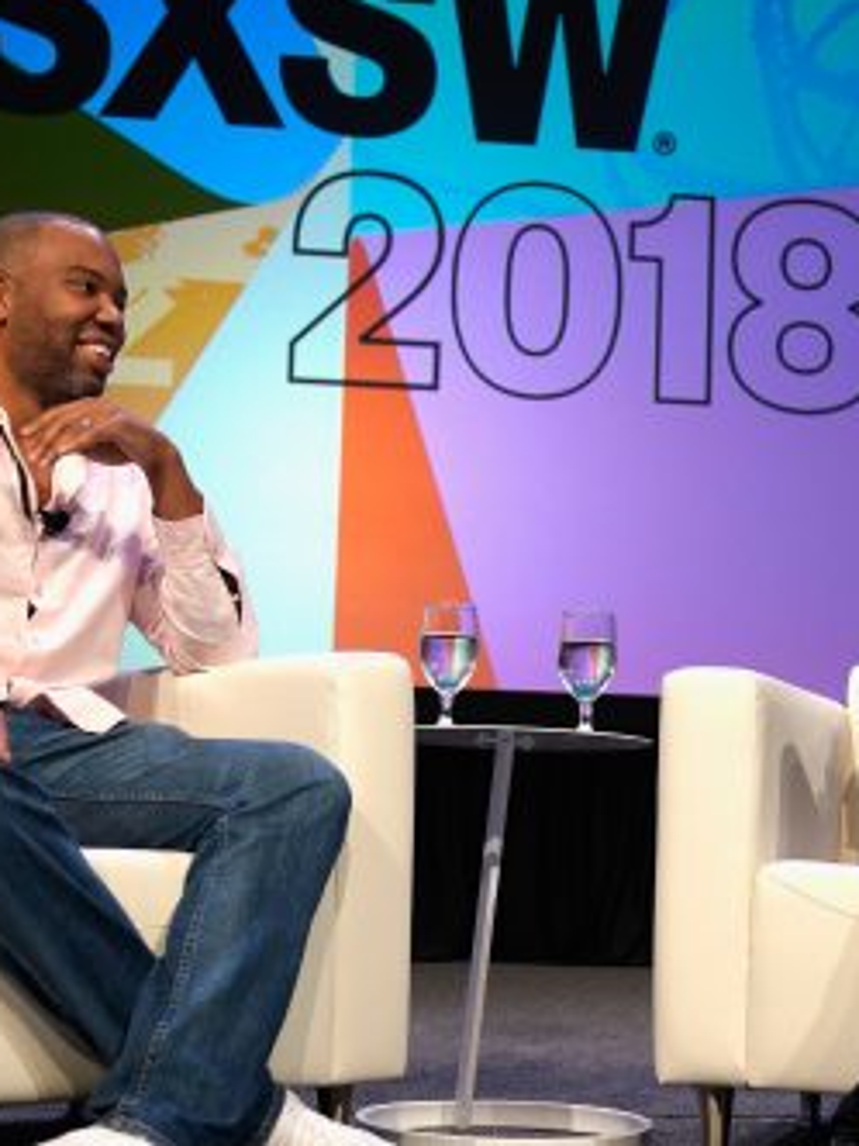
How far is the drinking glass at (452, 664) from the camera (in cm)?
315.2
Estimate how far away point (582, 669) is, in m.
3.150
